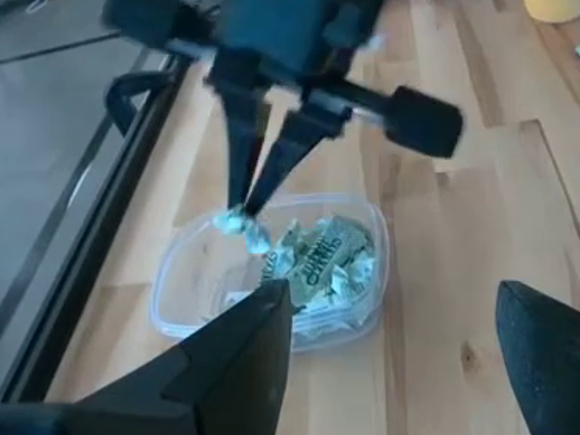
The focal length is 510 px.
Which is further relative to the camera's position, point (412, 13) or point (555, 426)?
point (412, 13)

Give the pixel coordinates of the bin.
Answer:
[271,275]

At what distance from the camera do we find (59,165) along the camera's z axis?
7.655 feet

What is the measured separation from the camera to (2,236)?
2.09 m

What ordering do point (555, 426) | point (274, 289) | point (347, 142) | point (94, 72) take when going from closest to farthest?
1. point (555, 426)
2. point (274, 289)
3. point (347, 142)
4. point (94, 72)

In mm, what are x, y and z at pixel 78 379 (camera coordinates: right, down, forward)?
(-140, 109, 354)

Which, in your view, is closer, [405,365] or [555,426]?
[555,426]

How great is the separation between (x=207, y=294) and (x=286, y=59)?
208mm

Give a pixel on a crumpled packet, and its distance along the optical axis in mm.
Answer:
(237,226), 281 mm

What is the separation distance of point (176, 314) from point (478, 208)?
22.5 centimetres

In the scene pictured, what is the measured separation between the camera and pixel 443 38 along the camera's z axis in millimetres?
500

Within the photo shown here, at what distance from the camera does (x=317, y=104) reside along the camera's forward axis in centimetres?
25.8

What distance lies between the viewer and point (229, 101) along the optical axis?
25.8cm

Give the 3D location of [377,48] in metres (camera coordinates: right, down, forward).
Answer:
(0.093, -0.178, 0.523)

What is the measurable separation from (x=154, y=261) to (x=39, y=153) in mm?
2325

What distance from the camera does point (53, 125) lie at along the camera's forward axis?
8.609ft

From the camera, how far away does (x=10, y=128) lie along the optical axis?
107.48 inches

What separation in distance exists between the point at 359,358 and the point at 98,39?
3324 millimetres

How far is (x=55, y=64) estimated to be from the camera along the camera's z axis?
312.8 centimetres
